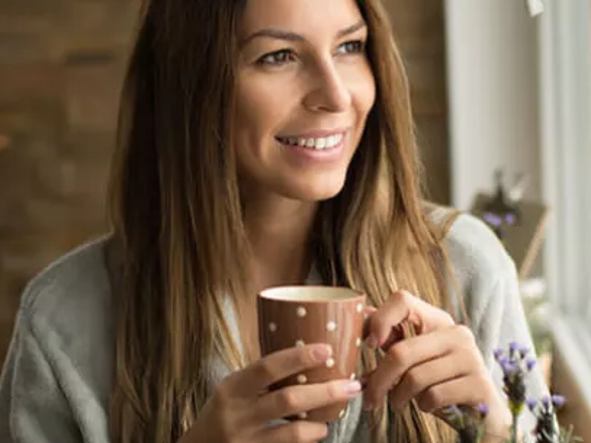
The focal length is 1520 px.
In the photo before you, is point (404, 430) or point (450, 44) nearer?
point (404, 430)

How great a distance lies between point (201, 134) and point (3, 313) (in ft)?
7.13

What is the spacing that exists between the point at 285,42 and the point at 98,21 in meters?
1.99

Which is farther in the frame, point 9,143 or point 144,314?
point 9,143

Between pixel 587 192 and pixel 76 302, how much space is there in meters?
0.94

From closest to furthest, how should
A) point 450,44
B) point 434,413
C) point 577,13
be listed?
1. point 434,413
2. point 577,13
3. point 450,44

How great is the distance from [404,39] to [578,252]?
856 millimetres

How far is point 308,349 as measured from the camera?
95cm

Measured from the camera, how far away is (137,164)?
1271 millimetres

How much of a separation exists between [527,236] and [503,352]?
2.23 ft

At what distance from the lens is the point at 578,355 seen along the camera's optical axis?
6.09 ft

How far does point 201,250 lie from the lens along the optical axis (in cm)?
123

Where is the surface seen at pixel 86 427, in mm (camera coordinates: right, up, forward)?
(-168, -166, 1231)

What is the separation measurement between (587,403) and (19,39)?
1.83 metres

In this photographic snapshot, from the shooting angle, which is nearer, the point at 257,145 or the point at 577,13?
the point at 257,145

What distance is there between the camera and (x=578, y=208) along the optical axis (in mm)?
2095

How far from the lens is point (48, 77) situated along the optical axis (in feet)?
10.2

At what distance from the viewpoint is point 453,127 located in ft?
8.99

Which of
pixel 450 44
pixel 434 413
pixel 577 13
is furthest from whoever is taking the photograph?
pixel 450 44

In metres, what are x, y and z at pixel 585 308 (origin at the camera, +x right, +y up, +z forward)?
(0.40, -0.12, 2.07)

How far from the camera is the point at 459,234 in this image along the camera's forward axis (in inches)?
50.8

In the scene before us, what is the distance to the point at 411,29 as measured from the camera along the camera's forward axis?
9.38 feet

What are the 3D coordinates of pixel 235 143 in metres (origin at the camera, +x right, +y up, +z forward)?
(-0.05, 0.06, 1.18)
